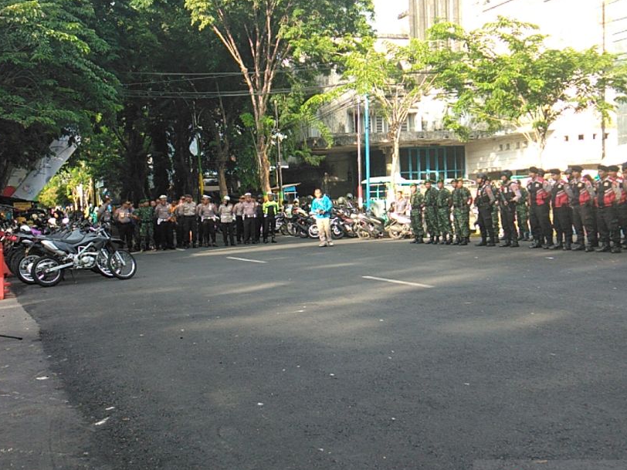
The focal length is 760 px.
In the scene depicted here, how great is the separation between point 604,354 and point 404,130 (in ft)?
142

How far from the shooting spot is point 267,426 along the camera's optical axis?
4817mm

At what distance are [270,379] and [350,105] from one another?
4272cm

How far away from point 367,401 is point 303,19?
28417 mm

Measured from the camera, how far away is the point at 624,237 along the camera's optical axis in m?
16.9

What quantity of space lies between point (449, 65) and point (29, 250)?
2142 centimetres

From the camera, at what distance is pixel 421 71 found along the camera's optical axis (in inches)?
1294

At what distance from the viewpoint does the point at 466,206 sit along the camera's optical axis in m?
21.0

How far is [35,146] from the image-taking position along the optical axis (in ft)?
81.2

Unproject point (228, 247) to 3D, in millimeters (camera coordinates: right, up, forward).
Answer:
(-2806, -404, 24880)

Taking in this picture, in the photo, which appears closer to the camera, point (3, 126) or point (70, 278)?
point (70, 278)

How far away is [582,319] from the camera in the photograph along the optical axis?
320 inches

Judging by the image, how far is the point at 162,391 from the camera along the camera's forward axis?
5.78 meters

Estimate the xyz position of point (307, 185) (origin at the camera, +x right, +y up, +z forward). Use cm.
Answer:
(-39, 335, 5122)

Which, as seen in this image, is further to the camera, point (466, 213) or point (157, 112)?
point (157, 112)

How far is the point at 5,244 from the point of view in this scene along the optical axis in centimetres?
1811

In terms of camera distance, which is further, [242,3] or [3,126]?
[242,3]

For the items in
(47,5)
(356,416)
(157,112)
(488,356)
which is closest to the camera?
(356,416)

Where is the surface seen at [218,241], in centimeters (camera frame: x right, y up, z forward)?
(-374, -27, 2970)

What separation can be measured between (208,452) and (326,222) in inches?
717

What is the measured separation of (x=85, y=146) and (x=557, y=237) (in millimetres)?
20676

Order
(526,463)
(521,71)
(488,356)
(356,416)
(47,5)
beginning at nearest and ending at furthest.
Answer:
1. (526,463)
2. (356,416)
3. (488,356)
4. (47,5)
5. (521,71)

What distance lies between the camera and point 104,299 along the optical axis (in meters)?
11.7
